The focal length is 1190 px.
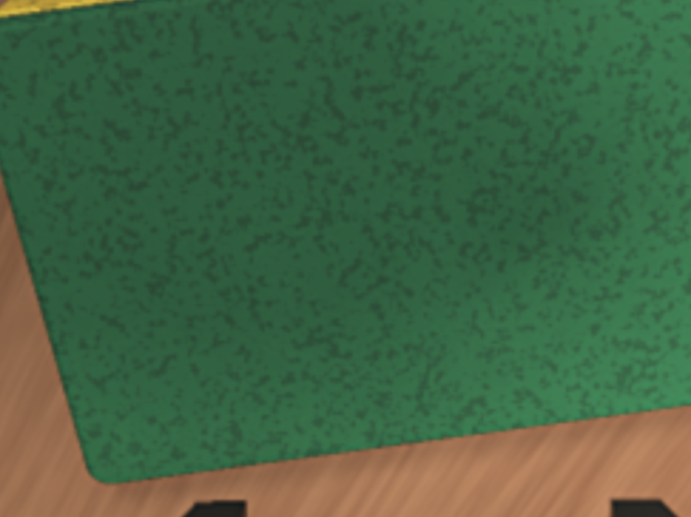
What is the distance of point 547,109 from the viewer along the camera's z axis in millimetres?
159

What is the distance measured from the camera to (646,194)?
16.4 centimetres

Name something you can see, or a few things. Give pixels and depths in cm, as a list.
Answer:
- sponge (413, 183): 16.3 cm

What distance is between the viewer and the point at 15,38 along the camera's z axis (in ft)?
0.510

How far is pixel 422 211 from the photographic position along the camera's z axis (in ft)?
0.541

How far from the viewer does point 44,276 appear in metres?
0.169

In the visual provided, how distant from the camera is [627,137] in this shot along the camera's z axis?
161 millimetres
